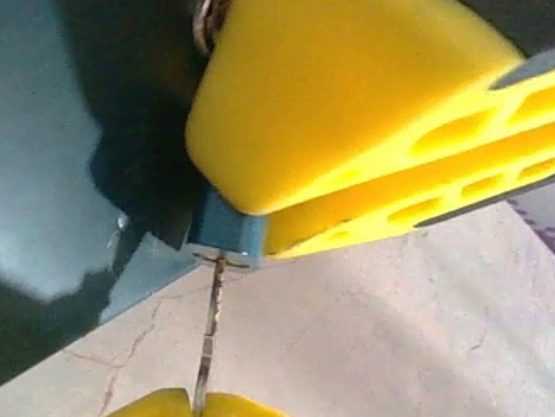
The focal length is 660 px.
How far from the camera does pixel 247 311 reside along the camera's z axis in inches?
10.05

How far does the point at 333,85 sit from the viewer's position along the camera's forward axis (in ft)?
0.246

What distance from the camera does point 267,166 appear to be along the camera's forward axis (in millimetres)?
82

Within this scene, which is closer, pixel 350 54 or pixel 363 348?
pixel 350 54

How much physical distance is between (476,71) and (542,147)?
0.040 meters

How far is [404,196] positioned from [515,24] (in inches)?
1.42

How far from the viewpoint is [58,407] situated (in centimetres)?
17.6

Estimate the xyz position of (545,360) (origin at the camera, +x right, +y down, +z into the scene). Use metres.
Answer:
(0.162, 0.092, 0.430)

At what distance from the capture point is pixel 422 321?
0.350 m

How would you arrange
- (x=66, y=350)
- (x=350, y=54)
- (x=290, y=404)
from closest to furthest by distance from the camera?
(x=350, y=54) → (x=66, y=350) → (x=290, y=404)

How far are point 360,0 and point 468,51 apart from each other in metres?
0.012

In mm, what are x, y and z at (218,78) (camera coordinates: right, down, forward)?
(-7, -16, 82)

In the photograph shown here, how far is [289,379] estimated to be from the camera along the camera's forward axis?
0.251m

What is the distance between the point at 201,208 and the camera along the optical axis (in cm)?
9.0

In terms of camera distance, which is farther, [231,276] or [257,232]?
[231,276]

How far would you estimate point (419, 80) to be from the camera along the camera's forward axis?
0.070 meters

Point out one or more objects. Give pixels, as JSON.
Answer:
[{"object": "key", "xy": [206, 346]}]

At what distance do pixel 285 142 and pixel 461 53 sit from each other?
0.022m
